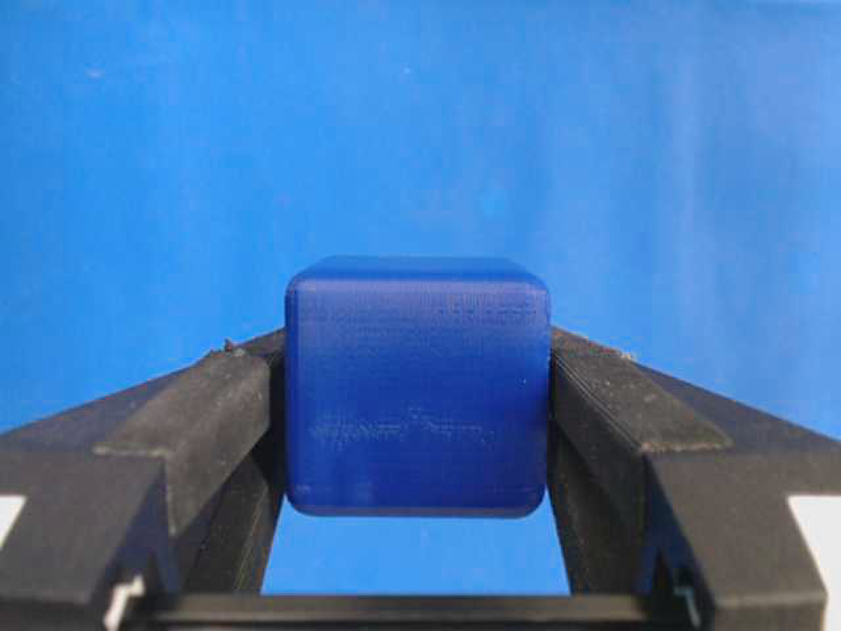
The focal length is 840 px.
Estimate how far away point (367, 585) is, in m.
0.374
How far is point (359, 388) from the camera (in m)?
0.131
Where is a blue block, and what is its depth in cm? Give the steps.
Location: (417, 384)
Edges: (286, 385), (549, 388)
Size in the image = sqrt((549 - 286)^2 + (388 - 385)^2) = 263 px
Physical size: about 4.1 cm
Distance = focal length * physical size / size in the image = 840 * 4.1 / 263 = 13.1 cm
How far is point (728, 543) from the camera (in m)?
0.087
